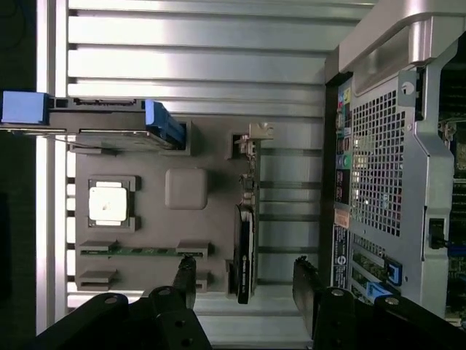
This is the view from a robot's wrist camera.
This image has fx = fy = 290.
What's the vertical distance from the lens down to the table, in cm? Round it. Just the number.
35
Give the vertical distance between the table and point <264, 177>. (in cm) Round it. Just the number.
0
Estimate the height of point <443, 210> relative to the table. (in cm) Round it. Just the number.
17
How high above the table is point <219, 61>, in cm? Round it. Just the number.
0
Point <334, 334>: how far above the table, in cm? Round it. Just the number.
27
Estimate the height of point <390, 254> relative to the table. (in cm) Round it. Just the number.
13
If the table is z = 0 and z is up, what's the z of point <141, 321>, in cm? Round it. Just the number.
25
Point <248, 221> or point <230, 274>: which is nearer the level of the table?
point <230, 274>
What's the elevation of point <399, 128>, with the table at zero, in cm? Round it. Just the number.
14
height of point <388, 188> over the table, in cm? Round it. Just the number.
13
